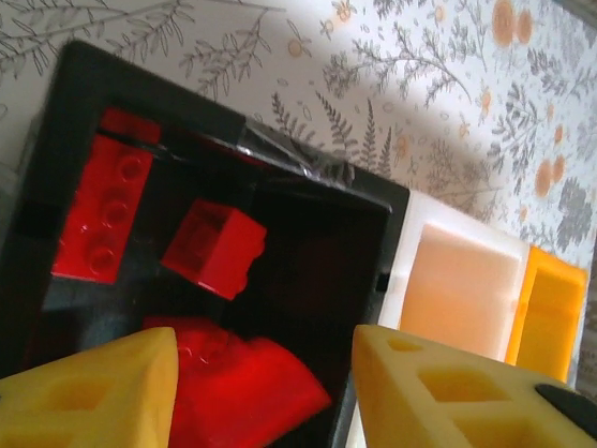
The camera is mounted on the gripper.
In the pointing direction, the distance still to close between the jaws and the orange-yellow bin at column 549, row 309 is 0.170 m.
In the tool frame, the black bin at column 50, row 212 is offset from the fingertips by 0.041 m left, 0.034 m up and 0.001 m back.
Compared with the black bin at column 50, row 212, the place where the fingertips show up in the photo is lower.
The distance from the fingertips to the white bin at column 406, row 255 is 0.080 m.
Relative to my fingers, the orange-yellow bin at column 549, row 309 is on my right.
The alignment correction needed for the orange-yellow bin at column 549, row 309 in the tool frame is 0.215 m right and 0.141 m down.
